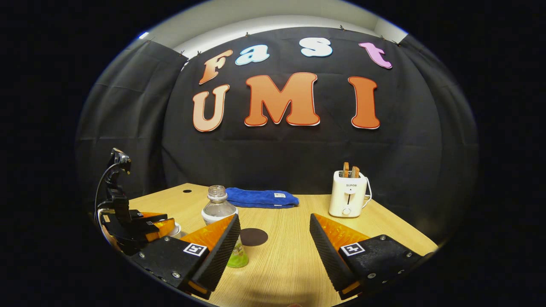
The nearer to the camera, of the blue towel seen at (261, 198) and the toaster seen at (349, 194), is the toaster.
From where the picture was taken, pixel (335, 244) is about 0.08 m away.
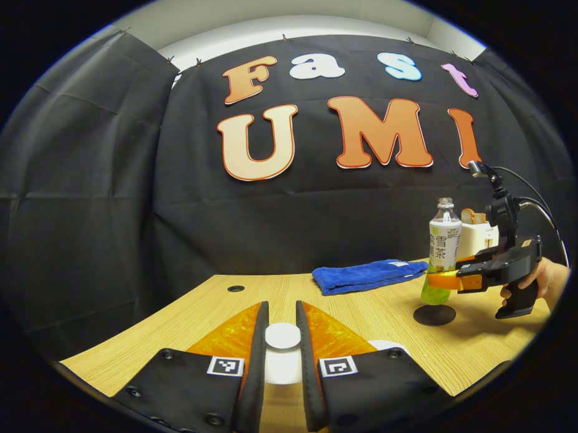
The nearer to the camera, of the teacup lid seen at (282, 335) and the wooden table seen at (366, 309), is the teacup lid.
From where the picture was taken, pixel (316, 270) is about 0.66 m away.
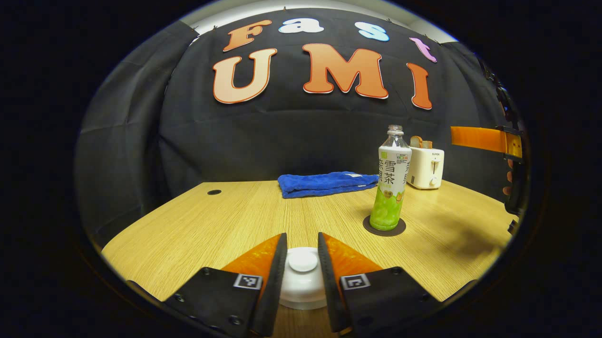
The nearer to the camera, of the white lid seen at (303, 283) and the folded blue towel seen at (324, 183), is the white lid.
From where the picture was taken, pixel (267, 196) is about 0.52 m away.
